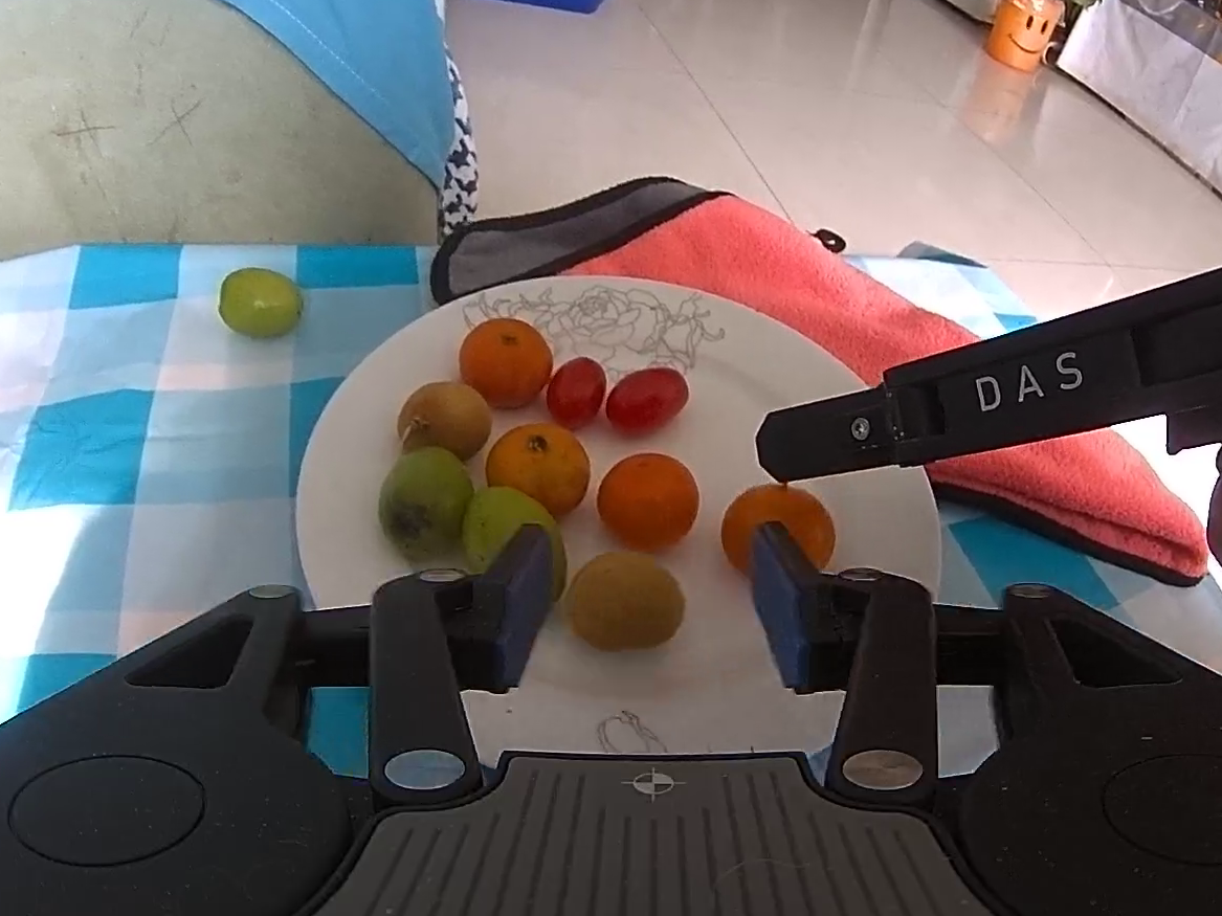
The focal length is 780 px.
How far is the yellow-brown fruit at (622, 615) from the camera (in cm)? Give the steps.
Real size ≈ 2.7 cm
Opposite edges: (618, 651), (630, 552)
Size in pixels = √((630 − 618)² + (651 − 552)²) = 100 px
Distance = focal length × real size / size in pixels = 780 × 2.7 / 100 = 21.1 cm
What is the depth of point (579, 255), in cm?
32.7
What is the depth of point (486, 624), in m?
0.098
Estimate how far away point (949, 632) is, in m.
0.092
